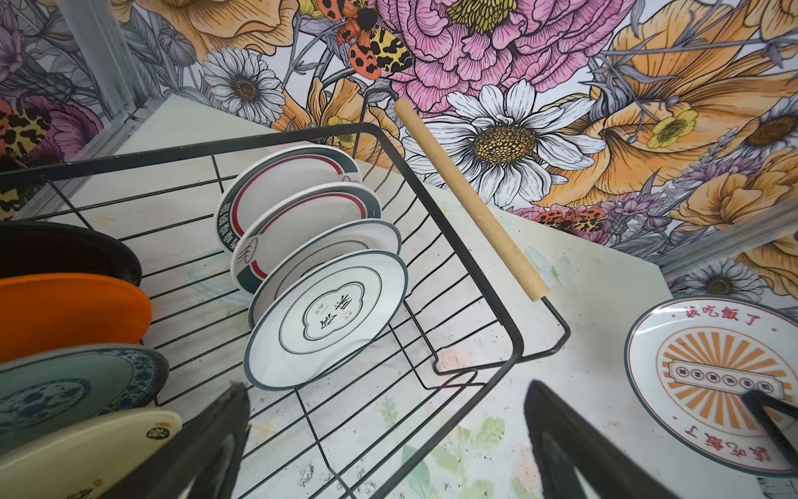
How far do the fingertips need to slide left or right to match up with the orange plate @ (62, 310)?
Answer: Left: 26.9 cm.
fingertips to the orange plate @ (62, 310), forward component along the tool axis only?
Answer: 12.6 cm.
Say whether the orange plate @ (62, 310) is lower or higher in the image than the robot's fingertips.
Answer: Higher.
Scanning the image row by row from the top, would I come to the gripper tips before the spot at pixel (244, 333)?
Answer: No.
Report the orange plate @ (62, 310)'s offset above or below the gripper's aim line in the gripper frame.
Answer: Down: 6.6 cm.
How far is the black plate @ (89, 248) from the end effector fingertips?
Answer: 30.4 cm.
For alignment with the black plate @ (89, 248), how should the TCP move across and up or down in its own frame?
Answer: Left: 25.9 cm / down: 2.8 cm.
